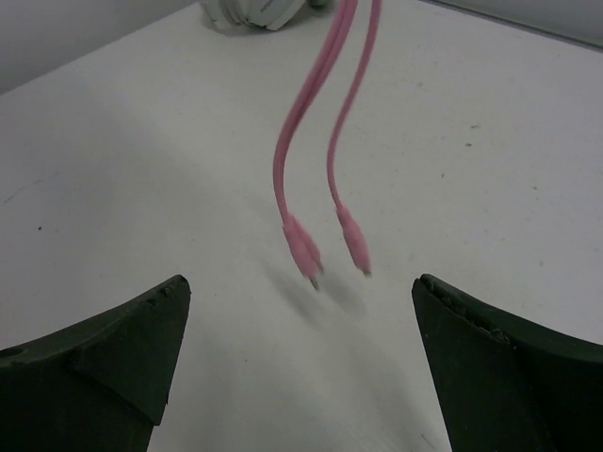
How far in front of the tool tip does the dangling plugs at x=303, y=252 sit along the gripper's axis, ignoring sideways offset?
10.0 cm
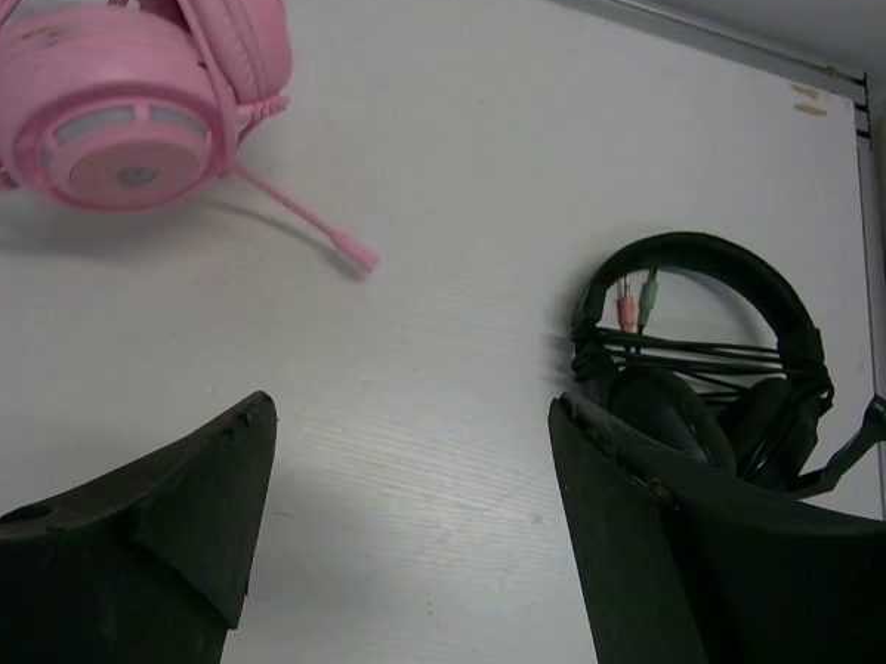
How far in front of the tool tip does the black headset at x=709, y=385 sit along the gripper's axis, ignoring sideways offset?
12.7 cm
